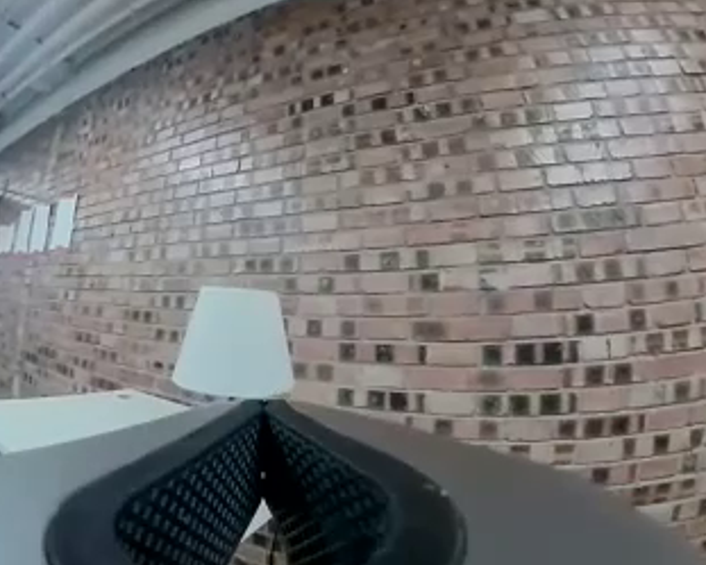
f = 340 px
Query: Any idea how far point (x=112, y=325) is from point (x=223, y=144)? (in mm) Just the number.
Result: 883
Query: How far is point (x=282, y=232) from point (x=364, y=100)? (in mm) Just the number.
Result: 496
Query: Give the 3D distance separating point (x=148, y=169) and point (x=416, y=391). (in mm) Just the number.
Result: 1326
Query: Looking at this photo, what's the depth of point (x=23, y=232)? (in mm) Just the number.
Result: 1509
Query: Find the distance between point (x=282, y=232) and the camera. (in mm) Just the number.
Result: 1025
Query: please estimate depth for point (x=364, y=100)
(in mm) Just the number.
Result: 1003
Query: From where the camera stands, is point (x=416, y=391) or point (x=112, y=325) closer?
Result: point (x=416, y=391)
